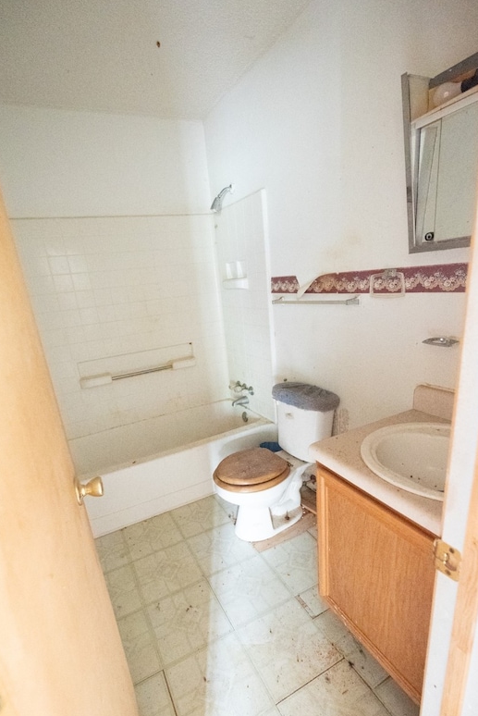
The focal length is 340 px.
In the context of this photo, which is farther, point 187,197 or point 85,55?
point 187,197

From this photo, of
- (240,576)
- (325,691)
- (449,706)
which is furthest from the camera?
(240,576)

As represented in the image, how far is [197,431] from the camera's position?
2709 mm

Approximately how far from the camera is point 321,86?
1.51 meters

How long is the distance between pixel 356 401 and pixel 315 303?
1.69 ft

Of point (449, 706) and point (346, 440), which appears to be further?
point (346, 440)

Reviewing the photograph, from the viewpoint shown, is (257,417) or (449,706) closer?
(449,706)

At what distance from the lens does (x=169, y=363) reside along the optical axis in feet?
8.49

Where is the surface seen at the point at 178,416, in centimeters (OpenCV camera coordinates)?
(-48, 48, 265)

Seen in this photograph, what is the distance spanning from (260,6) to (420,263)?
4.02ft

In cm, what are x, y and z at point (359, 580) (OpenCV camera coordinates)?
(37, 69, 100)

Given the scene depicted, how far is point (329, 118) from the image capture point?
4.88ft

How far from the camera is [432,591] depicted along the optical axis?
783 millimetres

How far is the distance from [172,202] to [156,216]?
0.15 meters

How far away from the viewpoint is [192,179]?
250cm

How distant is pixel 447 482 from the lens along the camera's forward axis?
1.50ft

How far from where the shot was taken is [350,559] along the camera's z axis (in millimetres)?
1022

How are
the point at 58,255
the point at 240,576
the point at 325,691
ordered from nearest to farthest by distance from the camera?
the point at 325,691 → the point at 240,576 → the point at 58,255

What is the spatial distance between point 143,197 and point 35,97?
0.71 metres

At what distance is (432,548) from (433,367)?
0.67 metres

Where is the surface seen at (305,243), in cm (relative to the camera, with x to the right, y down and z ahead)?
(32, -54, 173)

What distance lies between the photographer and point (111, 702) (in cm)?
58

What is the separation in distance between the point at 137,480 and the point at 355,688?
4.37 ft
